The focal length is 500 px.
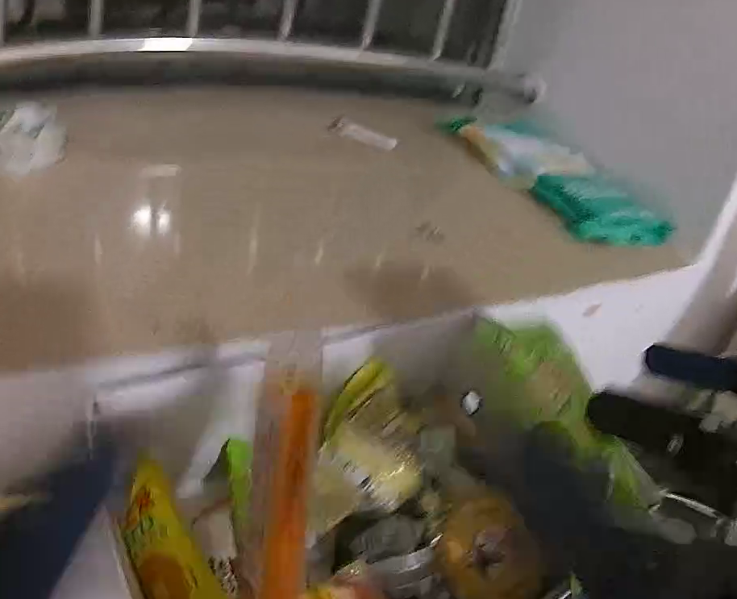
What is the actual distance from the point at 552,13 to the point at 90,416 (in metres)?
0.925

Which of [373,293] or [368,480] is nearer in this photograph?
[368,480]

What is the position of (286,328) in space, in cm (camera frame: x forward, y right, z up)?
(31.2, -5.2, -1.9)

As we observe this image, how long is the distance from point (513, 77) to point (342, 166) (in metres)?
0.472

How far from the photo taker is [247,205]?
0.425m

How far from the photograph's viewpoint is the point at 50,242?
1.037 ft

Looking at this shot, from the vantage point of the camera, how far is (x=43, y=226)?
12.87 inches

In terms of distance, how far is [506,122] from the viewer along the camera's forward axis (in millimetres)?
882

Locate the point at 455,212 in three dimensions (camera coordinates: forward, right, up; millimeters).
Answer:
(517, 93, 92)

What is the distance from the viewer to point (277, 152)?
0.534 meters

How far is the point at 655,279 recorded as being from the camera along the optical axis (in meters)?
0.559

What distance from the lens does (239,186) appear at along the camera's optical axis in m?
0.448

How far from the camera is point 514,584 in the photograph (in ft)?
0.848

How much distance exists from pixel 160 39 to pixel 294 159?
0.241 meters

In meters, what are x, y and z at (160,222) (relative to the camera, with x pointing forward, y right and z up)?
(0.371, -0.166, 0.062)

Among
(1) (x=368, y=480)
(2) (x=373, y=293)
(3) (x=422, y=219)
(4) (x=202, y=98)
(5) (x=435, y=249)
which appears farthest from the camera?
(4) (x=202, y=98)

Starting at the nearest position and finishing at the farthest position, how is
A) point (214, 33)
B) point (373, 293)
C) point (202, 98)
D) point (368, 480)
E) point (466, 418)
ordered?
point (368, 480)
point (373, 293)
point (466, 418)
point (214, 33)
point (202, 98)

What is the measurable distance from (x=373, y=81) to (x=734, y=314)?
1073mm

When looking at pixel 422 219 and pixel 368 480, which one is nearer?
pixel 368 480

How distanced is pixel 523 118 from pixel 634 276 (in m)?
0.473

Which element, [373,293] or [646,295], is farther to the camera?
[646,295]

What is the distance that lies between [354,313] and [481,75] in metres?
0.623

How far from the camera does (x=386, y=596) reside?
0.817ft
